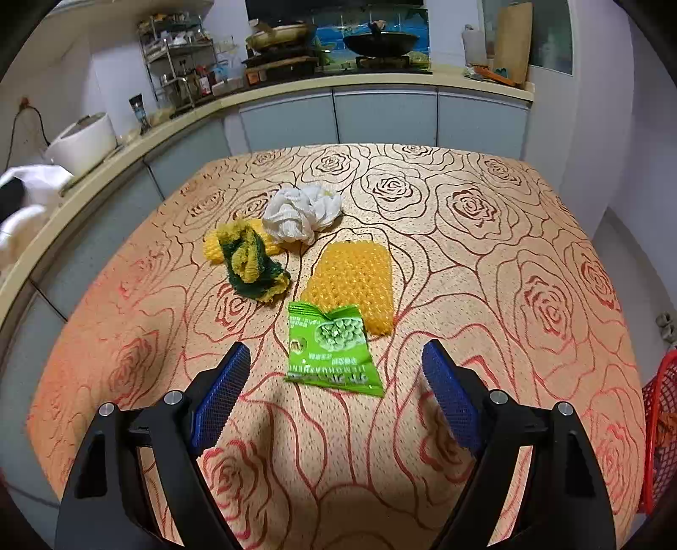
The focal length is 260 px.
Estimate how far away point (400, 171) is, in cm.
32.8
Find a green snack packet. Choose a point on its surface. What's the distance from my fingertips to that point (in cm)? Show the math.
Where the fingertips would meet: pixel (338, 349), depth ~ 12.9 cm
Green snack packet: pixel (330, 354), depth ~ 14.2 cm
Forward = object depth - fingertip depth = 14.2 - 12.9 = 1.3 cm
Right of the fingertips ~ -0.5 cm
Down from the fingertips ~ 0.6 cm
Total distance = sqrt(forward**2 + right**2 + down**2) = sqrt(1.3**2 + (-0.5)**2 + 0.6**2) = 1.5 cm
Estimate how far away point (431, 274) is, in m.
0.20
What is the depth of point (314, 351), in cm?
14.5
